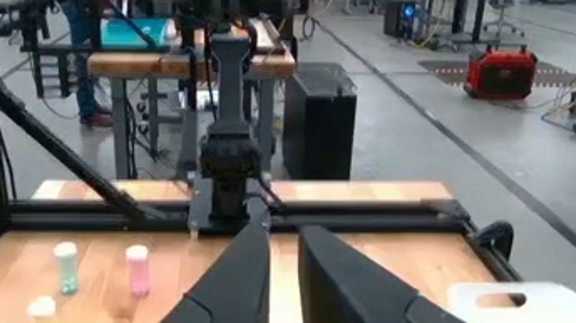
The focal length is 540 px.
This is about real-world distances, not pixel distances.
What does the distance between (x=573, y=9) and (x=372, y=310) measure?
626.8cm

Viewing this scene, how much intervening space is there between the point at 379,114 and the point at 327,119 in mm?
1368

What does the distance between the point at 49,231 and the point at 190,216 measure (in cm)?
21.7

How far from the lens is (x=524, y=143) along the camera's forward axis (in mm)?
3425

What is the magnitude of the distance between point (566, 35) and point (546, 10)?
0.615 m

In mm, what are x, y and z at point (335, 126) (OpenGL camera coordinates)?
(207, 157, -2466)

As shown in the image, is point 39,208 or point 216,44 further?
point 39,208

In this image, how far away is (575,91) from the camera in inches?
150.05

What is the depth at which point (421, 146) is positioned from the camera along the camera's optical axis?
128.45 inches

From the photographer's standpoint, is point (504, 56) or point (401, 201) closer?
point (401, 201)

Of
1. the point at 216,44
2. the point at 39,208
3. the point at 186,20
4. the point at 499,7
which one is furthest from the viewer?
the point at 499,7

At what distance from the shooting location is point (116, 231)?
81.6 centimetres

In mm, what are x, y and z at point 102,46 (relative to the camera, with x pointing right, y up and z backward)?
(-688, 429, -1962)

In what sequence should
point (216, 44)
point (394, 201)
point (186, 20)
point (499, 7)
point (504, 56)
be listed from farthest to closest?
point (499, 7) → point (504, 56) → point (394, 201) → point (216, 44) → point (186, 20)

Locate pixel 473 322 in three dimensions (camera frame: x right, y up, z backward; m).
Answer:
(0.196, -0.172, -0.601)

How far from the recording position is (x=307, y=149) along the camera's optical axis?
248.4 centimetres

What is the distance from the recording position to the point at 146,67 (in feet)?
6.011

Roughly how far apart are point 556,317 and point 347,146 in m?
1.918

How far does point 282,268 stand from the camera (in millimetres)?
755

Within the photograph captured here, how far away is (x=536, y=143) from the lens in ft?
11.275

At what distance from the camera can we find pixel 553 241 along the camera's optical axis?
2360mm

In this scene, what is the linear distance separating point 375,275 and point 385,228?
791 mm

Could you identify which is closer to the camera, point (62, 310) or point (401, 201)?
point (62, 310)
